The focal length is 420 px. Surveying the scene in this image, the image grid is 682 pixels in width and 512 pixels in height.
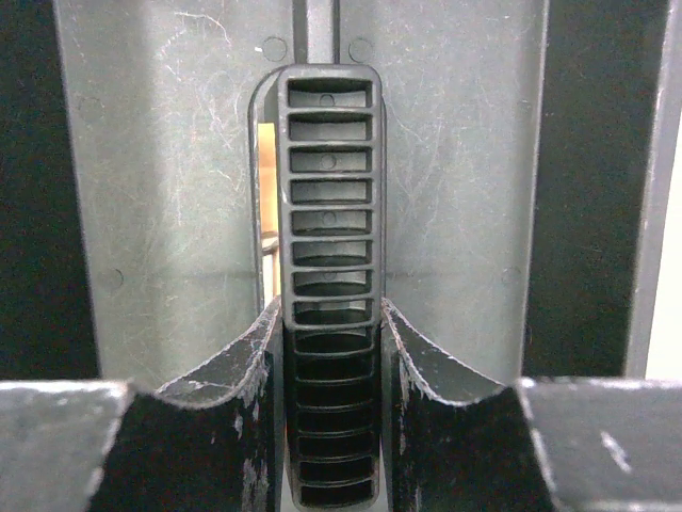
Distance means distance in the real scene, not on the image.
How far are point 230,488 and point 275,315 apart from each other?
0.061 m

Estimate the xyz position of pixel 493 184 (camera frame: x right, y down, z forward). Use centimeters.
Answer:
(6.1, -2.9, 16.4)

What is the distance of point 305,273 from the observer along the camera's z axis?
112mm

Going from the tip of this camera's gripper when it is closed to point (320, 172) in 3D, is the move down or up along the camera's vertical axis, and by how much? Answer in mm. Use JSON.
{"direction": "up", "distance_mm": 41}

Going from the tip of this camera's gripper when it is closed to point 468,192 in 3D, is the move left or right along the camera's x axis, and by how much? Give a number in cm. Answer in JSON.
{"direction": "right", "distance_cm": 5.2}

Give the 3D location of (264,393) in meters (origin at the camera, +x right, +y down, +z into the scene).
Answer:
(-0.013, 0.023, 0.071)

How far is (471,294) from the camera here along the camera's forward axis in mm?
164

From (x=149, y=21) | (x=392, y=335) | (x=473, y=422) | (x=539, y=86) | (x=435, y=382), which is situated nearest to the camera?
(x=473, y=422)

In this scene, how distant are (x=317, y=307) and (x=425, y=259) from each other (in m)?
0.062

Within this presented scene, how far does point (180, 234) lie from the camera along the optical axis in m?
0.150

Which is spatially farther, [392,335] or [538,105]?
[538,105]

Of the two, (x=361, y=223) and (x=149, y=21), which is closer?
(x=361, y=223)

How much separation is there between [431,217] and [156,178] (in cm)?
10.2

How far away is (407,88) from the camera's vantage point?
0.162 metres

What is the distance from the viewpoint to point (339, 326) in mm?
111

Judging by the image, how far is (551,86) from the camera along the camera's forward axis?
0.166 meters

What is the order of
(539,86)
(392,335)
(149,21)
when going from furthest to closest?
(539,86) → (149,21) → (392,335)

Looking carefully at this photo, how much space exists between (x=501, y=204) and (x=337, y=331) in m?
0.093

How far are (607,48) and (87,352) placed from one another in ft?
0.678

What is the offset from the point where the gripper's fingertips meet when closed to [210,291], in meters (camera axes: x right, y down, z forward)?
(-0.045, -0.005, 0.003)

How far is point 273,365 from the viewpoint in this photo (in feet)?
0.288

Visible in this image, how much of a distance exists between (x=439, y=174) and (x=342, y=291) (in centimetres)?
7.3

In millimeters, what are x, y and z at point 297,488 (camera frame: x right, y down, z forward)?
(-11, 60, 109)

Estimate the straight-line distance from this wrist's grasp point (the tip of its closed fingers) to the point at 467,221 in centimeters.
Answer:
6.2

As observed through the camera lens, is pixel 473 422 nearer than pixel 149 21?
Yes

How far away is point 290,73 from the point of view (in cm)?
10.7

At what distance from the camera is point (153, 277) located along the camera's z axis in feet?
0.489
